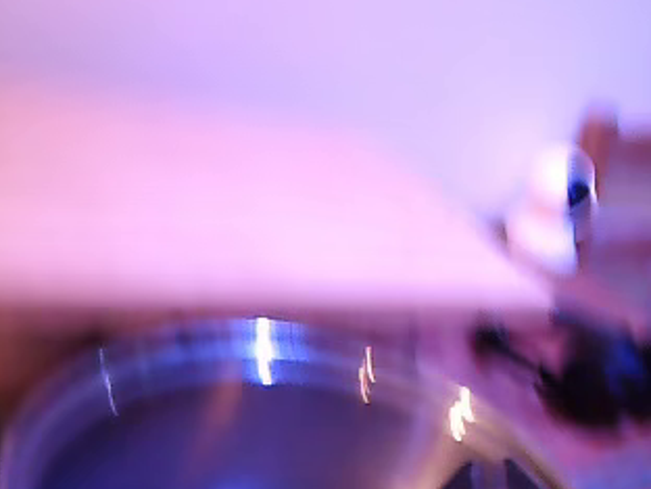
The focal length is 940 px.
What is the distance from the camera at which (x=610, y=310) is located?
0.95 meters

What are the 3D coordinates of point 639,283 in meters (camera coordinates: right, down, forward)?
(0.401, 0.049, 1.169)

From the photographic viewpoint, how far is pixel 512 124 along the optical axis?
1.01m

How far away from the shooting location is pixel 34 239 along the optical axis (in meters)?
0.48

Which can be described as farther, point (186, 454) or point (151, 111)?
point (151, 111)

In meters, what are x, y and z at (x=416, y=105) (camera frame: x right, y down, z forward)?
(0.091, -0.139, 0.947)

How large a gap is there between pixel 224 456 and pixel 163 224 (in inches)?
5.24

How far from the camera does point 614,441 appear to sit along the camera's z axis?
2.334 feet

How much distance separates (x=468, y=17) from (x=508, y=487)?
853mm

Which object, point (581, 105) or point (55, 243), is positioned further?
point (581, 105)

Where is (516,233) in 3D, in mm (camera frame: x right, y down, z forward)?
(215, -14, 1053)

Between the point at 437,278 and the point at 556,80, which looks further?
the point at 556,80

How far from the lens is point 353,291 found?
527 millimetres

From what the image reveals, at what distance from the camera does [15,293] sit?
0.44 meters

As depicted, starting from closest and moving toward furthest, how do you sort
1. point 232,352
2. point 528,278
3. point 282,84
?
1. point 232,352
2. point 528,278
3. point 282,84

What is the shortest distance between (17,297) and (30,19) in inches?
14.93

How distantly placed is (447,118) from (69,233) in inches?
21.75

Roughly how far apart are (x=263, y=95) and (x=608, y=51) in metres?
0.40

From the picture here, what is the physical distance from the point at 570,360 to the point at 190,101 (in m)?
0.39

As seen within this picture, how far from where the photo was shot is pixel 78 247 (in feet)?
1.59

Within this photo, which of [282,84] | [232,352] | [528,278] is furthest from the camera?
[282,84]

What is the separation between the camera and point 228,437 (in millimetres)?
476

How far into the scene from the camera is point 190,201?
1.877 ft
